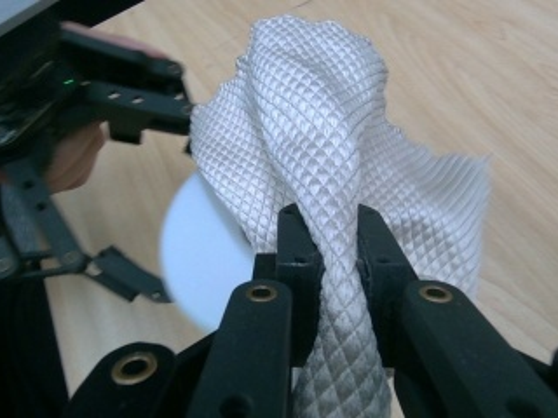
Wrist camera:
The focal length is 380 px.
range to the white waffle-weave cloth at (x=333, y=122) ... 93 mm
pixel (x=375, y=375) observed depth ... 71 mm
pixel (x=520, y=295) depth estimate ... 210 mm
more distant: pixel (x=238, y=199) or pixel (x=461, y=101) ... pixel (x=461, y=101)
